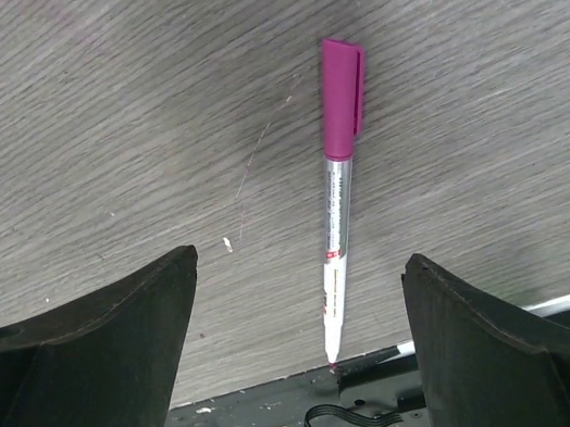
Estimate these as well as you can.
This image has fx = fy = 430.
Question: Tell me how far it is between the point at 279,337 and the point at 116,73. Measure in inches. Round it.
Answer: They're about 6 inches apart.

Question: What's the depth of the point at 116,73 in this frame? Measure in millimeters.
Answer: It's roughly 163 millimeters from the lens.

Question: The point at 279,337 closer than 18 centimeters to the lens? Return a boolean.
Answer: false

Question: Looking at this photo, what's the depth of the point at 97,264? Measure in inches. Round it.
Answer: 9 inches, roughly.

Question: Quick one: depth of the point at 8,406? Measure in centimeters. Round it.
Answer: The point at 8,406 sits about 6 centimeters away.

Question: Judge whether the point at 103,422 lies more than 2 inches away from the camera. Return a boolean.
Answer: true

